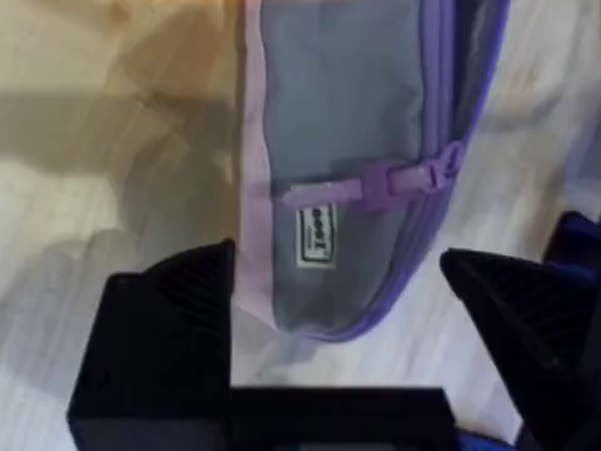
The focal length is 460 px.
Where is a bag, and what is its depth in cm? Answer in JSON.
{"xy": [369, 69], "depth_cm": 16.5}
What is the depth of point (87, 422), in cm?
10.1
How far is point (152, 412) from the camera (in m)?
0.100
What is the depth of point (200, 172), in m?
0.241
